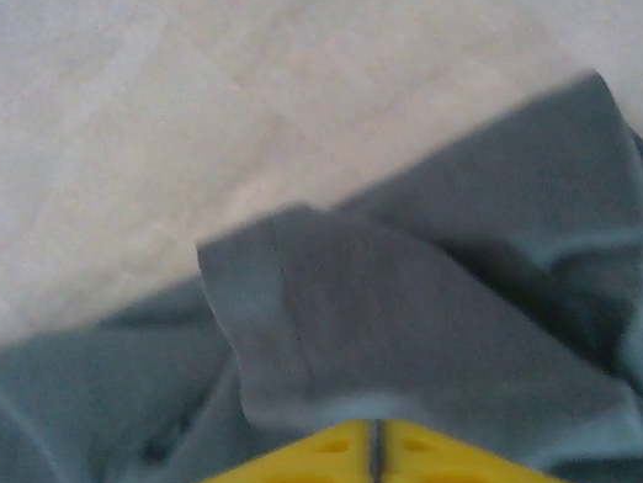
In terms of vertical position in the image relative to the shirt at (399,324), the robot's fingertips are further down.
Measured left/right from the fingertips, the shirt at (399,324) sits 0.7 cm to the right.
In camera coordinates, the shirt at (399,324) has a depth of 13.2 cm.
